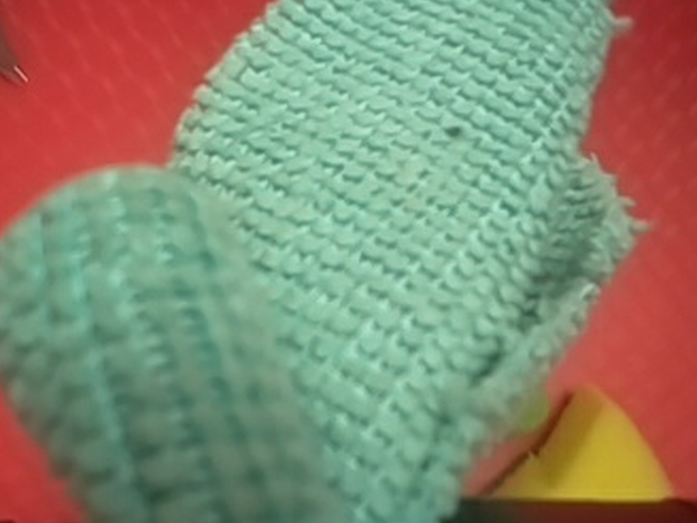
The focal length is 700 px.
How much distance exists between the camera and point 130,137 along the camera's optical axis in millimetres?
197

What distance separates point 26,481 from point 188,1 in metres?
0.143

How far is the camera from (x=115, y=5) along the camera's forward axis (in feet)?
0.672

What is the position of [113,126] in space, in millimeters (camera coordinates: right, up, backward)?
(-66, 38, -197)

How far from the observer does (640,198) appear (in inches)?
8.29

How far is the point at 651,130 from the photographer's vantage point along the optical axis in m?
0.216

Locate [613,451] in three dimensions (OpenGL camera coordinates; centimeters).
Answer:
(6.8, -4.8, -17.8)

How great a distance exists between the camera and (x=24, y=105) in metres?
0.195

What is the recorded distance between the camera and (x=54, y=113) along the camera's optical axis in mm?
196

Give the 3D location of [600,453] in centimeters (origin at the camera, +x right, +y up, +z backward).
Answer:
(6.4, -4.9, -17.7)

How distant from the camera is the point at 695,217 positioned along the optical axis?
8.31 inches

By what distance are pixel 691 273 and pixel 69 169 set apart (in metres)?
0.181

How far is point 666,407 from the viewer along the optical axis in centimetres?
19.8

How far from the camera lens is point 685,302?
205 millimetres
